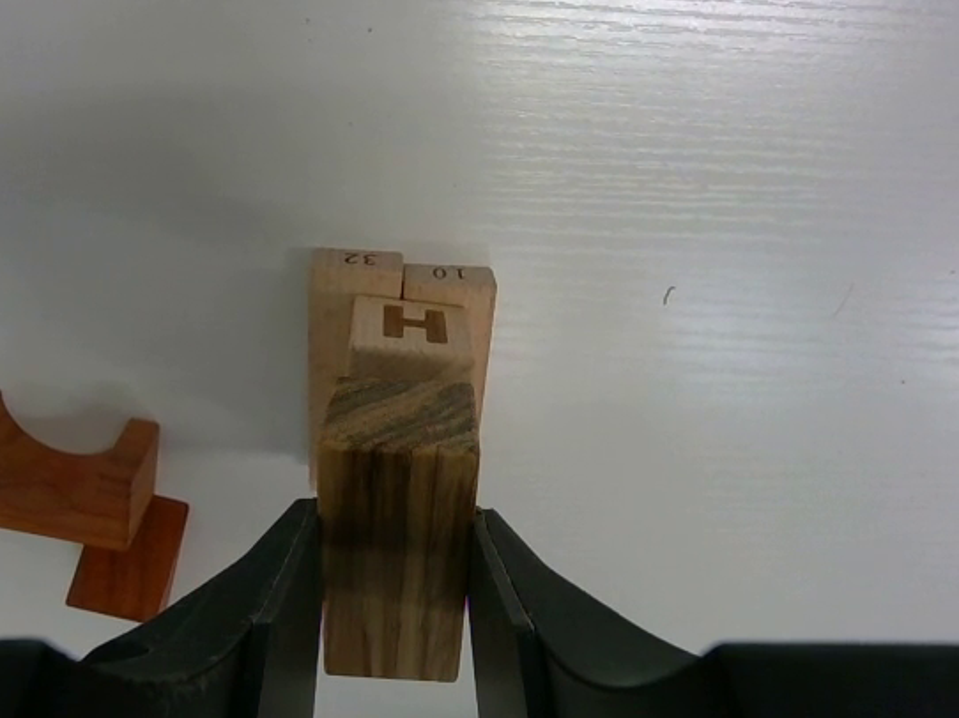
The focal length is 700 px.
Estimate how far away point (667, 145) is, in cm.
17.6
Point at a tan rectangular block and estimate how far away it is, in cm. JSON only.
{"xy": [402, 340], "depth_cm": 16.3}
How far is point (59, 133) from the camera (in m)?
0.174
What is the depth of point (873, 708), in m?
0.031
